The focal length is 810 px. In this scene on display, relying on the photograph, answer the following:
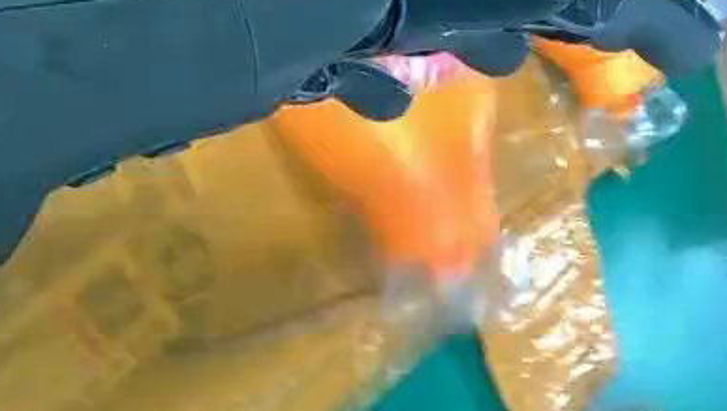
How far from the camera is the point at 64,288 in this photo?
0.857ft

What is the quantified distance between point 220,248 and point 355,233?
6.3 cm

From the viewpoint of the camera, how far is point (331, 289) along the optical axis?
33.3 cm

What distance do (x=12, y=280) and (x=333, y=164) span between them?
0.402 ft

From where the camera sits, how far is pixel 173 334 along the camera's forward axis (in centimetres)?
28.4

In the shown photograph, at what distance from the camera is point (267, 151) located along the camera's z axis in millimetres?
322

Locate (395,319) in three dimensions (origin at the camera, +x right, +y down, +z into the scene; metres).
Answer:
(0.015, 0.051, 0.356)

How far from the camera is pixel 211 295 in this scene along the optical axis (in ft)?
0.98

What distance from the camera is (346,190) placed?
0.33 meters

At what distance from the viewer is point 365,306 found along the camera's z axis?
0.34 m

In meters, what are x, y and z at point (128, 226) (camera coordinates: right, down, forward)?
(-0.074, 0.008, 0.279)

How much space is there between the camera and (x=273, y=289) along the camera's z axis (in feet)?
1.03

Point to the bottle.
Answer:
(401, 179)
